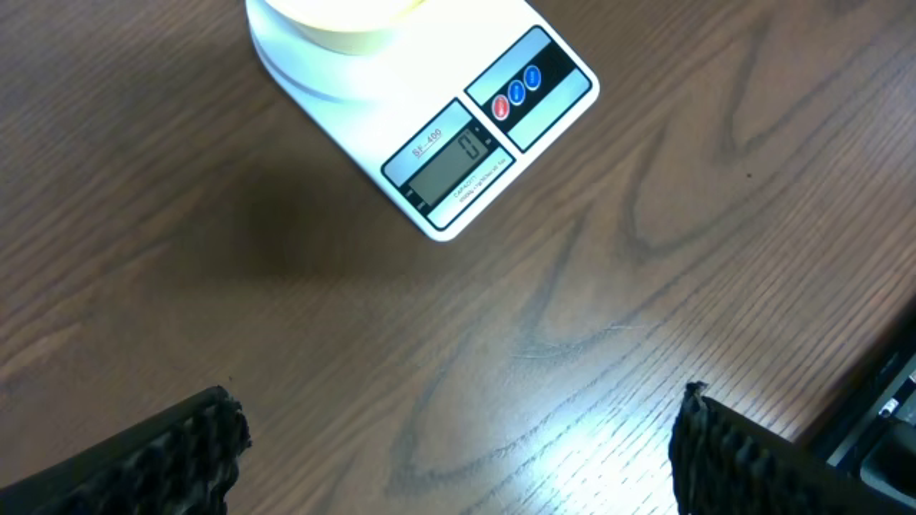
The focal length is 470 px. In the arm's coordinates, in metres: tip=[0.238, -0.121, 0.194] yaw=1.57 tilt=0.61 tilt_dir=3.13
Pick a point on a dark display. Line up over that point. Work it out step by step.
Dark display: pixel (465, 150)
Going straight down, the gripper lands at: (456, 358)
Error right in the picture: about 0.004 m
Error up in the picture: about 0.129 m
Picture right, in the arm's axes = (cos(yaw), sin(yaw)) = (cos(1.57), sin(1.57)) = (0.001, 1.000)
Picture up, in the arm's axes = (-sin(yaw), cos(yaw)) = (-1.000, 0.001)
Move = error right * picture right + error up * picture up = 0.004 * (0.001, 1.000) + 0.129 * (-1.000, 0.001) = (-0.129, 0.004) m
Goal = tip + move = (0.238, -0.121) + (-0.129, 0.004) = (0.109, -0.117) m
Length of the move = sqrt((-0.129)^2 + 0.004^2) = 0.129 m
Lined up already (within 0.02 m)? 0.129 >= 0.02, so no
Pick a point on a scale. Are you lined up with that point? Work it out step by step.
Scale: pixel (444, 109)
Going straight down, the gripper lands at: (456, 358)
Error right in the picture: about -0.010 m
Error up in the picture: about 0.154 m
Picture right, in the arm's axes = (cos(yaw), sin(yaw)) = (cos(1.57), sin(1.57)) = (0.001, 1.000)
Picture up, in the arm's axes = (-sin(yaw), cos(yaw)) = (-1.000, 0.001)
Move = error right * picture right + error up * picture up = -0.010 * (0.001, 1.000) + 0.154 * (-1.000, 0.001) = (-0.154, -0.010) m
Goal = tip + move = (0.238, -0.121) + (-0.154, -0.010) = (0.084, -0.131) m
Length of the move = sqrt((-0.154)^2 + (-0.010)^2) = 0.154 m
Lined up (within 0.02 m)? 0.154 >= 0.02, so no
